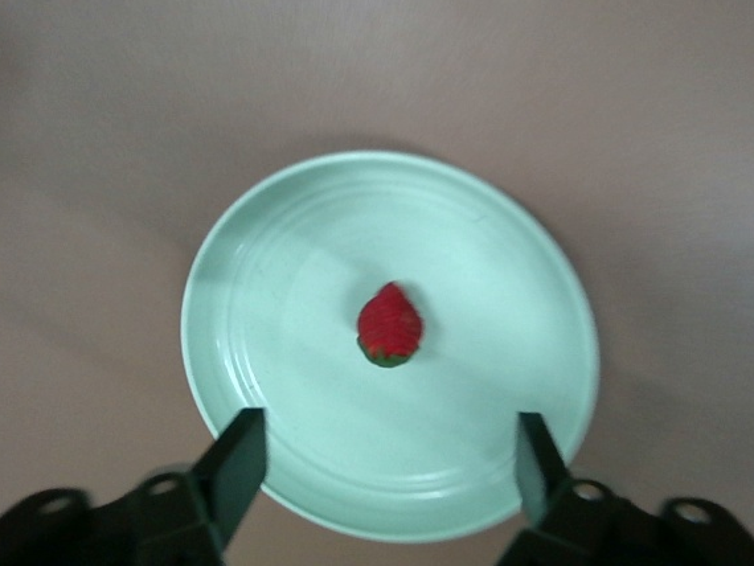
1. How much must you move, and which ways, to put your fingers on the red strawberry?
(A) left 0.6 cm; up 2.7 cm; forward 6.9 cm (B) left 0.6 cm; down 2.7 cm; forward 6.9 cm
(A)
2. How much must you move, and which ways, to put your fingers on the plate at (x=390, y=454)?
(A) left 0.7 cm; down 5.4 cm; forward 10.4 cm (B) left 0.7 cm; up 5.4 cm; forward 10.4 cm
(A)
